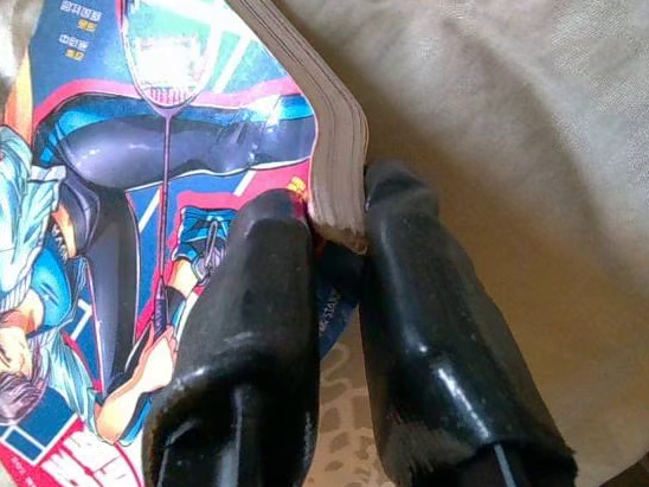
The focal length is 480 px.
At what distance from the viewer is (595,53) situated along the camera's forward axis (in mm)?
105

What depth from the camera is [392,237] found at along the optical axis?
7.0 cm

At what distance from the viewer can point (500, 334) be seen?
0.206 ft

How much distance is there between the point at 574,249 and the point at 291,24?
0.095 m

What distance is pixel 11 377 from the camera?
17.7 cm

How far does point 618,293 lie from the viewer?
11.2 centimetres

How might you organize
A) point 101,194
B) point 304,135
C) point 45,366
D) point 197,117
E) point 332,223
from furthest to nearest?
point 45,366, point 101,194, point 197,117, point 304,135, point 332,223

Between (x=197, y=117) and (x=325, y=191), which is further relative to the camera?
(x=197, y=117)

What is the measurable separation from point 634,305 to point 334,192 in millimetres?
81

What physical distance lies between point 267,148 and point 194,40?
40 millimetres

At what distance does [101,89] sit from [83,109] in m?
0.010

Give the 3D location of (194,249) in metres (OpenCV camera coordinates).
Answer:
(-0.036, 0.002, 0.128)

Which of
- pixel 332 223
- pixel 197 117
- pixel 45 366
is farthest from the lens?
pixel 45 366

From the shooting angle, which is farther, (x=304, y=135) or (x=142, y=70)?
(x=142, y=70)

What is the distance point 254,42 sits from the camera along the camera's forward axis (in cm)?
11.5

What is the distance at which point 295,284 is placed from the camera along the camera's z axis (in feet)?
0.204

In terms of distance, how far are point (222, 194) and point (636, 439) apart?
12.5cm

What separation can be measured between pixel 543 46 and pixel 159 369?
13.3 cm

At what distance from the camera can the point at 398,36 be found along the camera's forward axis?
12.1cm

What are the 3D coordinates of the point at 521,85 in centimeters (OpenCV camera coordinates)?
(4.7, -3.8, 11.2)

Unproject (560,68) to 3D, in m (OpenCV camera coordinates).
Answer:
(0.055, -0.041, 0.109)

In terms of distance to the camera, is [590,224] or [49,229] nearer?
[590,224]

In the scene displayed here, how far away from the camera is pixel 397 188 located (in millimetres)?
83
